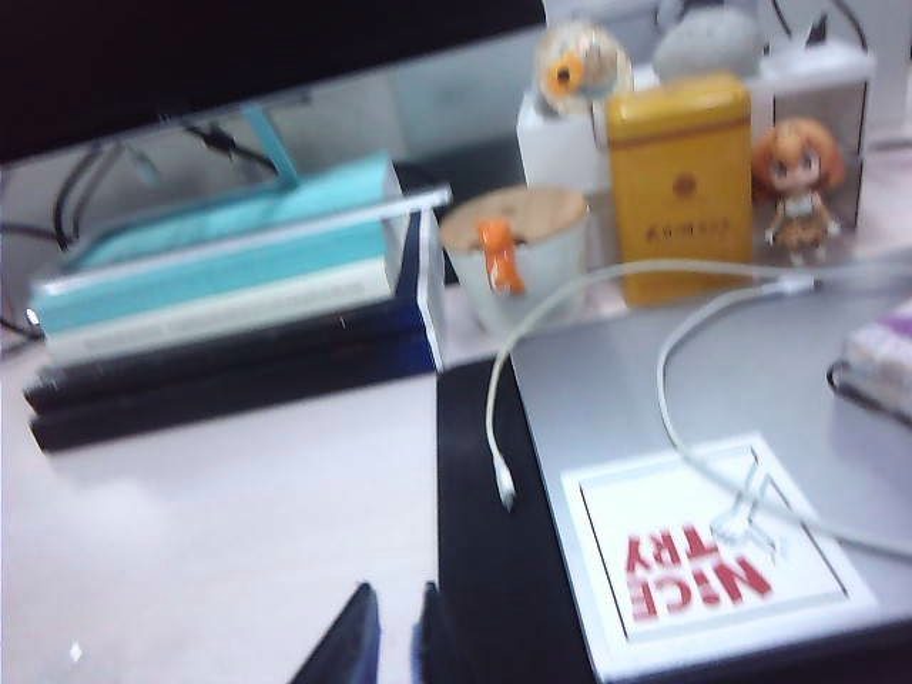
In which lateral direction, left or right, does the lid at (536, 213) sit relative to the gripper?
right
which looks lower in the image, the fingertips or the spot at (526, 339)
the fingertips
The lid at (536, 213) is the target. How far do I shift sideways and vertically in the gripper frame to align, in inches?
right by 2.0 in, down by 2.9 in
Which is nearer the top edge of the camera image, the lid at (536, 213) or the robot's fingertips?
the lid at (536, 213)
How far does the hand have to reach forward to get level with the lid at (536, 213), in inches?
14.1 in
